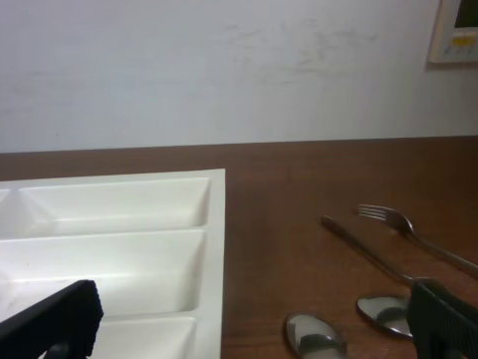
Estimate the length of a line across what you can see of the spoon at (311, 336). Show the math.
Physical size ≈ 4.6 cm
Edges: (287, 336), (342, 336)
Size in pixels = 342 - 287 = 55 px
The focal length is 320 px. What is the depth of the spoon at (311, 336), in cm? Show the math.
Depth = focal length × physical size / size in pixels = 320 × 4.6 / 55 = 26.8 cm
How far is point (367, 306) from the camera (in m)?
0.291
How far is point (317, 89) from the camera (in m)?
0.574
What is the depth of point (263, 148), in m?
0.598
